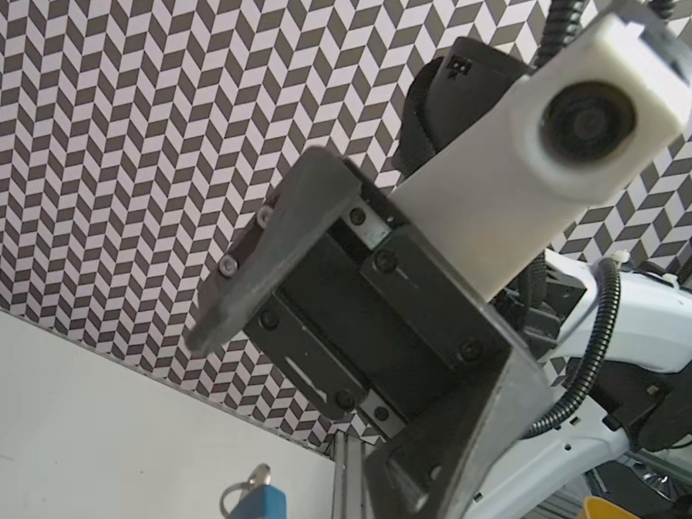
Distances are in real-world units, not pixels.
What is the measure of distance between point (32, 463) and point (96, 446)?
7.7cm

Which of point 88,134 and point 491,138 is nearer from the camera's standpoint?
point 491,138

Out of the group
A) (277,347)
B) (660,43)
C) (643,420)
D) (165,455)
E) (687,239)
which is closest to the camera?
(660,43)

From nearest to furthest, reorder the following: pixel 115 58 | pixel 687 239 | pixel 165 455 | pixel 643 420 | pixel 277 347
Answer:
pixel 277 347 → pixel 643 420 → pixel 165 455 → pixel 115 58 → pixel 687 239

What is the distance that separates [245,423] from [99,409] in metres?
0.214

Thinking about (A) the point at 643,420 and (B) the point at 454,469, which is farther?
(A) the point at 643,420

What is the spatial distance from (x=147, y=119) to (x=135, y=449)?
0.401m

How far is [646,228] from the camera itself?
726 millimetres

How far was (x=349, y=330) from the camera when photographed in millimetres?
188

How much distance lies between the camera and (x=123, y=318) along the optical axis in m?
0.763

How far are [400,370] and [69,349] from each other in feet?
2.119

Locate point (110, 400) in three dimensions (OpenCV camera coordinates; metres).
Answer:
(-0.314, 0.180, 0.634)

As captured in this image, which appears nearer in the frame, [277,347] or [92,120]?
[277,347]

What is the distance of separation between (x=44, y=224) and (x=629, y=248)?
79.0 cm

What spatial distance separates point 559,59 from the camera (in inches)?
5.96

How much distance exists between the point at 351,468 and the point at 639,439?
0.402 meters

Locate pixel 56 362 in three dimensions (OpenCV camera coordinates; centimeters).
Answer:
(-39.7, 13.5, 64.5)

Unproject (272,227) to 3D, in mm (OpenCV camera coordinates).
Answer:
(-21, -8, 149)

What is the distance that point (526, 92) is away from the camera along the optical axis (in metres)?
0.155

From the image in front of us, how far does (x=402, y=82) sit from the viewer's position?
2.194 ft

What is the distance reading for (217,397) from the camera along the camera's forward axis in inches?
31.78

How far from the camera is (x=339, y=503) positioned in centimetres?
68.2

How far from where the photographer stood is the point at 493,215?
183 millimetres
